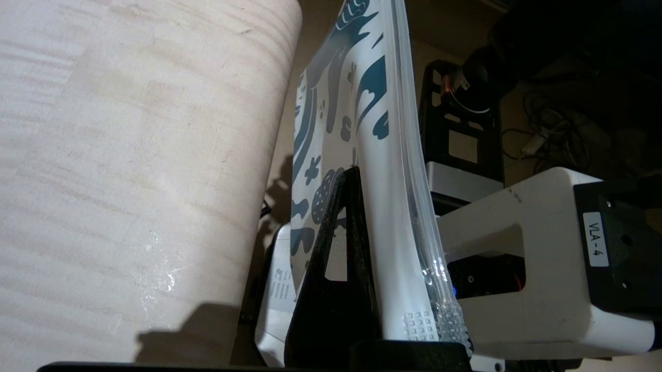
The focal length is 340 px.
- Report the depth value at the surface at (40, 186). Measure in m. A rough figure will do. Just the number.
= 0.18
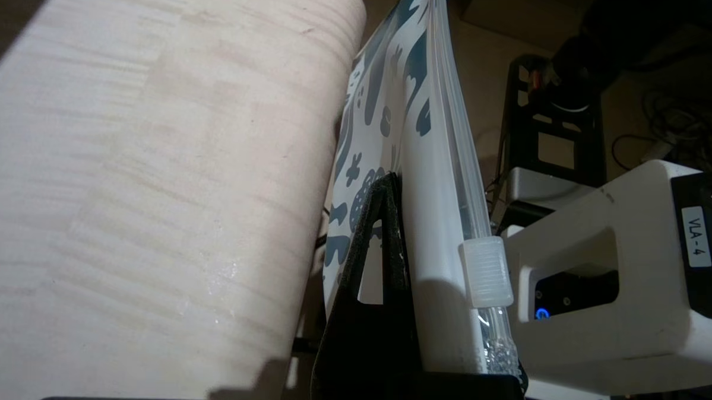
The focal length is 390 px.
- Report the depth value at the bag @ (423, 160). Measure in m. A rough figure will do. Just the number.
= 0.08
